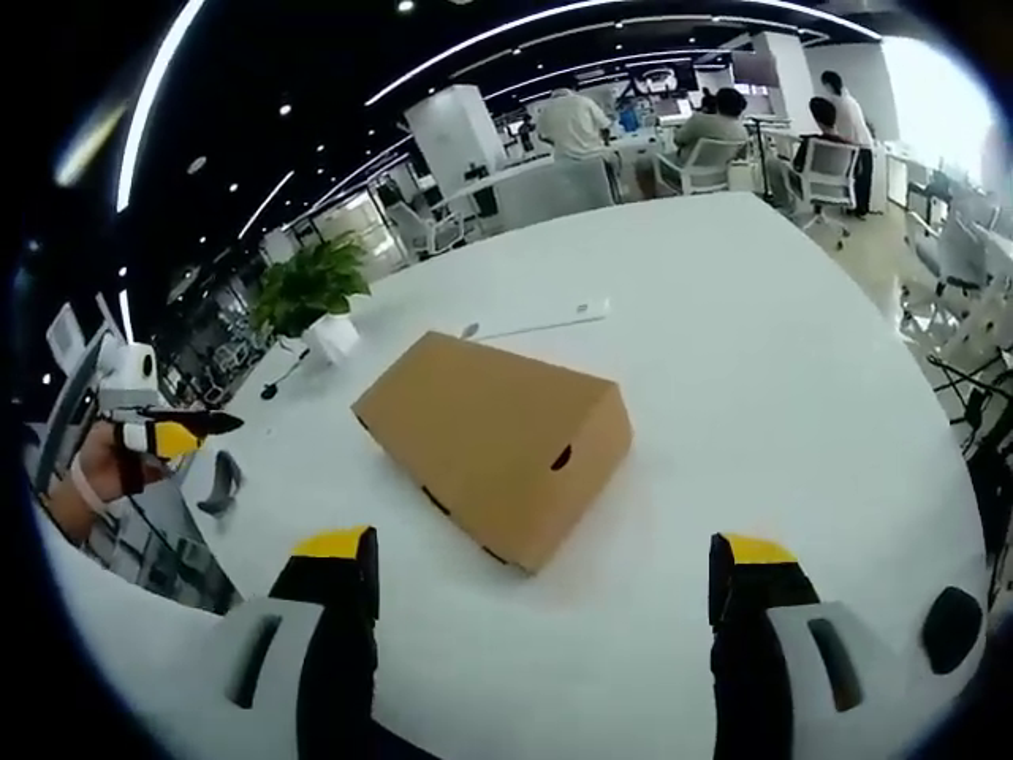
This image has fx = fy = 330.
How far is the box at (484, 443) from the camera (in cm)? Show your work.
Actual span ≈ 15.5 cm
Edges: (432, 503), (553, 366)
Apparent span = √((553 - 432)² + (503 - 366)²) = 183 px
Distance from the camera = focal length × actual span / apparent span = 330 × 15.5 / 183 = 28.0 cm
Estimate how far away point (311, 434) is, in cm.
57.1
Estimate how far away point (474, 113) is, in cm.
386.7
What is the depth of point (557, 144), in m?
2.150
